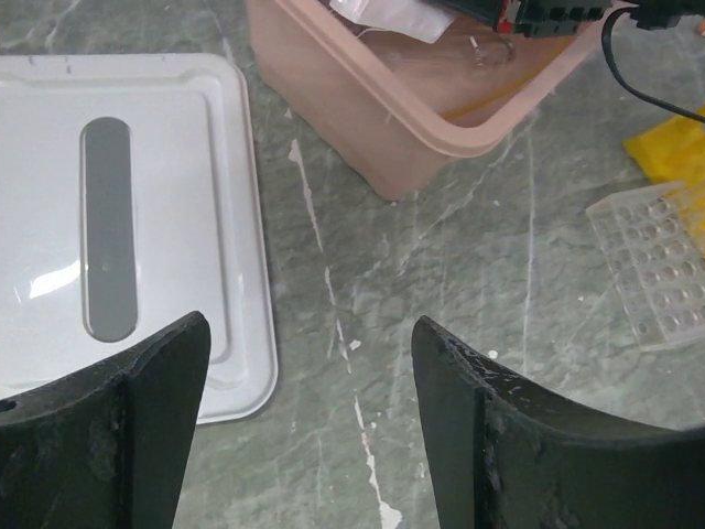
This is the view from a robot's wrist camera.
Exercise: find the lateral displacement from the fingertips to the tray at [7, 198]. Measure in centimeters. Format: JSON Use signs: + is right. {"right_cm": -22.4}
How far must the end effector move forward until its tips are level with the tray at [7, 198] in centimeters? Format: JSON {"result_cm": 16.5}
